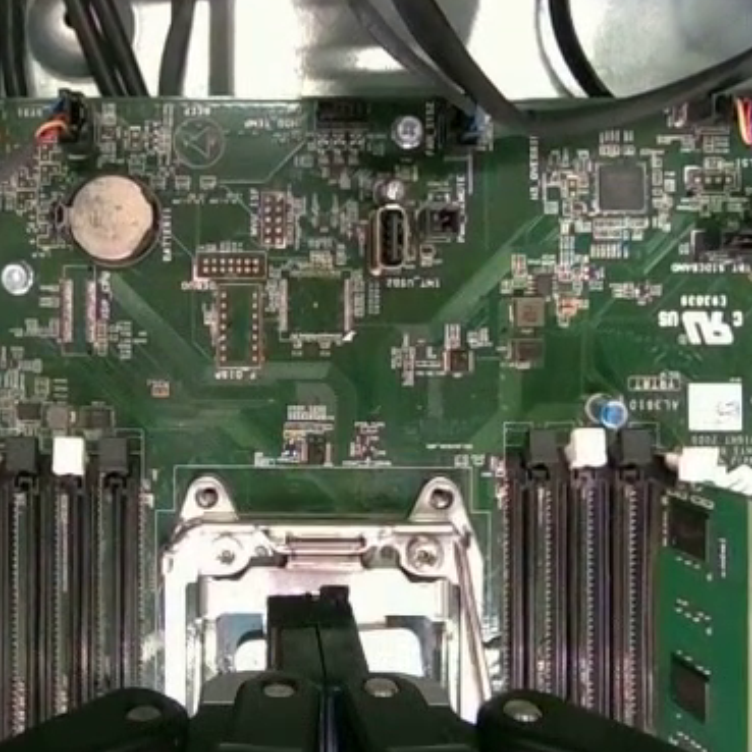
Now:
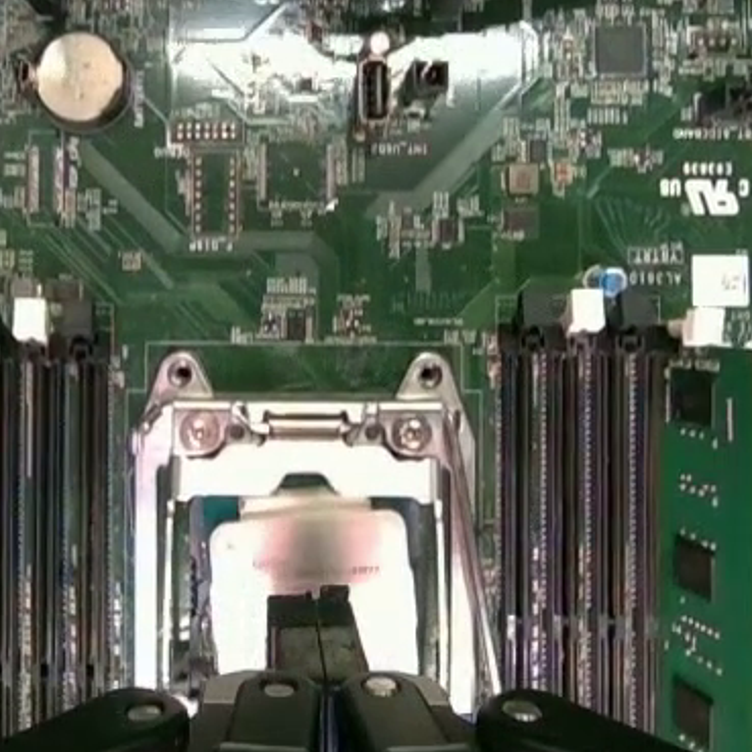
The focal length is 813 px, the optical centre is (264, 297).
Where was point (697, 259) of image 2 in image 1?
[694, 387]
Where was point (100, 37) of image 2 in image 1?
[130, 178]
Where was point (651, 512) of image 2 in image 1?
[649, 629]
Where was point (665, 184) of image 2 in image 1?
[663, 315]
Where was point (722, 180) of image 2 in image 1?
[717, 311]
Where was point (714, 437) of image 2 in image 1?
[708, 570]
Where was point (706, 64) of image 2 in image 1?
[702, 201]
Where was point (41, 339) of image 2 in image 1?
[78, 473]
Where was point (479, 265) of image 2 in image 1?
[488, 393]
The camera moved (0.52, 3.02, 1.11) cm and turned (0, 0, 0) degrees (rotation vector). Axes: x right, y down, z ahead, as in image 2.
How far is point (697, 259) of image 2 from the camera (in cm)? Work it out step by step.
Match in image 1: (694, 387)
Lens distortion: small
With the camera's turn undone = (694, 387) rotated by (0, 0, 0) degrees = (694, 387)
Parallax in y = 387 - 259 = 128 px
Pixels from centre = 387 - 297 = 90 px
Depth = (focal length * move down - pixels from centre * move ahead) / parallax = (813 * 3.02 - 90 * 1.11) / 128 = (2455.26 - 99.9) / 128 = 2355.36 / 128 = 18.4 cm
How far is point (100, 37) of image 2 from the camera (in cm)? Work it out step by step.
Match in image 1: (130, 178)
Lens distortion: small
With the camera's turn undone = (130, 178) rotated by (0, 0, 0) degrees = (130, 178)
Parallax in y = 178 - 37 = 141 px
Pixels from centre = 178 - 297 = -119 px
Depth = (focal length * move down - pixels from centre * move ahead) / parallax = (813 * 3.02 - (-119) * 1.11) / 141 = (2455.26 - (-132.09)) / 141 = 2587.35 / 141 = 18.3 cm
